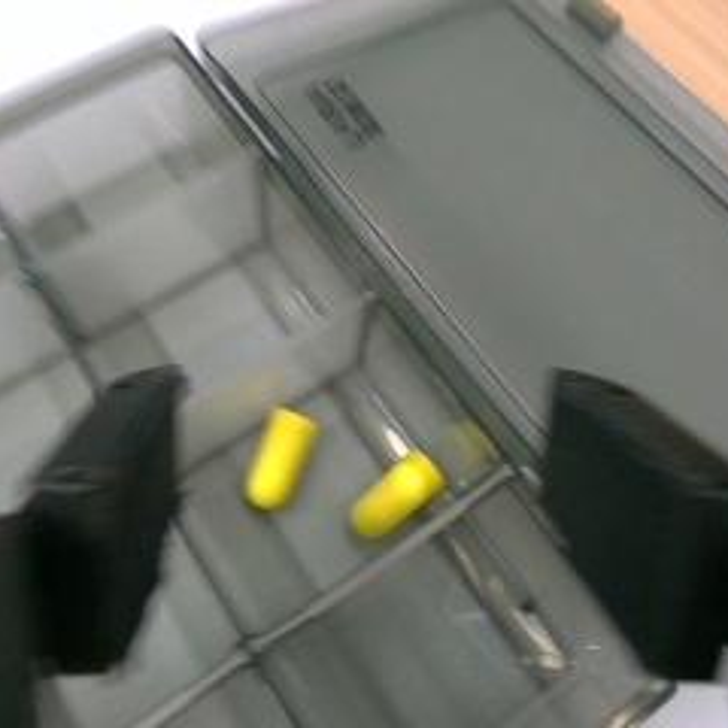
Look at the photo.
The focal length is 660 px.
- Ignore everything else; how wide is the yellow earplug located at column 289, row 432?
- 12 mm.
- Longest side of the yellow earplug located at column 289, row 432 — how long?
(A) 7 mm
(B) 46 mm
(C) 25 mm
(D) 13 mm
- (C) 25 mm
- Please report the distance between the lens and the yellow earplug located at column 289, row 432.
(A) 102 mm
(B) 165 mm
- (B) 165 mm
